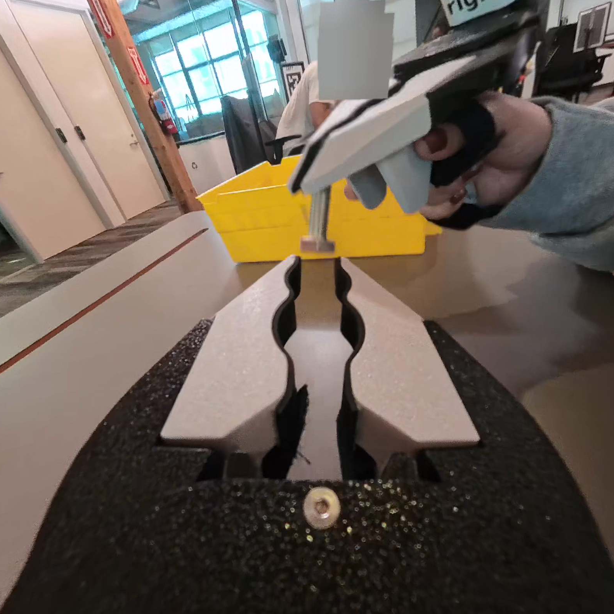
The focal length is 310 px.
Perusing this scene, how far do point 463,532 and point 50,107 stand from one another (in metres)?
5.002

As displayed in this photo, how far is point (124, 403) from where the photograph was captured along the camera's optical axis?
0.073m

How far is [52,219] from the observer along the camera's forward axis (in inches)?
140.60

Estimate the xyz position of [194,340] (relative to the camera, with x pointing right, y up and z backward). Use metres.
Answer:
(-0.031, -0.009, -0.089)

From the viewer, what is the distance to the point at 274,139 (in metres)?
1.998

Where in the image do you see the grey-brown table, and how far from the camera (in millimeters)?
(510, 321), 236 millimeters

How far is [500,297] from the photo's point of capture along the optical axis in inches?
10.36

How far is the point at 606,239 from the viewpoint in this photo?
20.0 cm

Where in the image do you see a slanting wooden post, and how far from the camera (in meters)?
(127,71), 2.930 meters

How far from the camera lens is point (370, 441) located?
7.4cm

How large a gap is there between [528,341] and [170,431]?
0.238m

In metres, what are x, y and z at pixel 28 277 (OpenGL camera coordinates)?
(-2.647, 0.292, -3.083)

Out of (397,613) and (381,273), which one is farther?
(381,273)

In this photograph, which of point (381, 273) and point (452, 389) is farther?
point (381, 273)

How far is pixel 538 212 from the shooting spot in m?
0.199

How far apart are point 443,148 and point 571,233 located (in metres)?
0.141

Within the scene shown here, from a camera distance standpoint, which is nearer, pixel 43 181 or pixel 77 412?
pixel 77 412

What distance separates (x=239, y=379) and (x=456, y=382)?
0.053m

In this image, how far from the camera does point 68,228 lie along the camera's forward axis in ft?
12.223

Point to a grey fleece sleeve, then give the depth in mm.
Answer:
(611, 180), 179 mm
